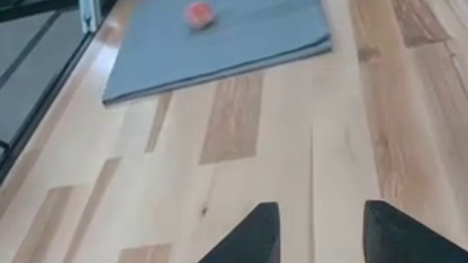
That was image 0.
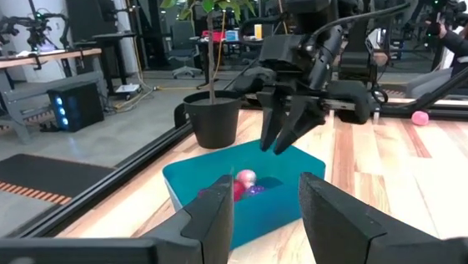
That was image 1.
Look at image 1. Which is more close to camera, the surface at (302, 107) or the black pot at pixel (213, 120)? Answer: The surface at (302, 107).
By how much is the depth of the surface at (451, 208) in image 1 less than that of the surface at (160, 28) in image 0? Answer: 26.0 cm.
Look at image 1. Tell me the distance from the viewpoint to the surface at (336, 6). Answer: 32.6 cm.
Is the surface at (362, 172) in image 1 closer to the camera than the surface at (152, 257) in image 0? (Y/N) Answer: N.
